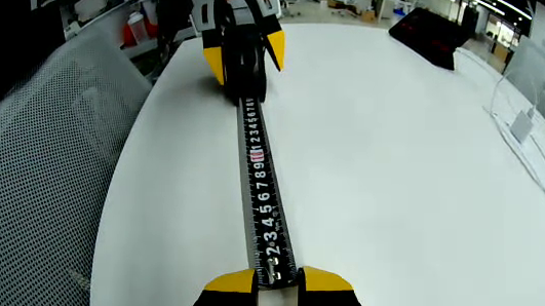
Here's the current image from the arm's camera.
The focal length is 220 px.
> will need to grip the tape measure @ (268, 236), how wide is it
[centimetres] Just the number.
2.7
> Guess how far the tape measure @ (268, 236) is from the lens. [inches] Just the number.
5.3
